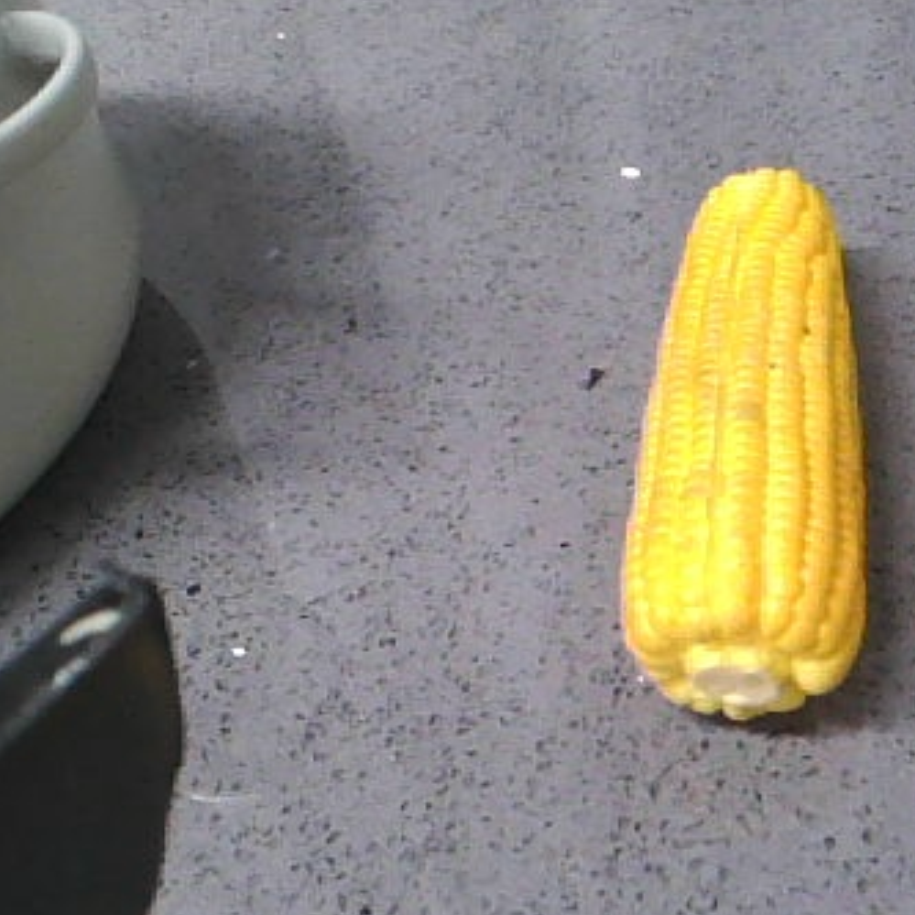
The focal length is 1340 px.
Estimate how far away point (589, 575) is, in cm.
32.9
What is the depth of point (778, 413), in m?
0.297
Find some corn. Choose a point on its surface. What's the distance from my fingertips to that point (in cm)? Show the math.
Where the fingertips would meet: at (579, 657), depth ≈ 11.7 cm
Corn: at (746, 526), depth ≈ 27.5 cm
Forward = object depth − fingertip depth = 27.5 − 11.7 = 15.8 cm
Right of the fingertips ≈ 3.5 cm
Down from the fingertips ≈ 1.6 cm
Straight-line distance = √(forward² + right² + down²) = √(15.8² + 3.5² + 1.6²) = 16.3 cm
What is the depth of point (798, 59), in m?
0.491
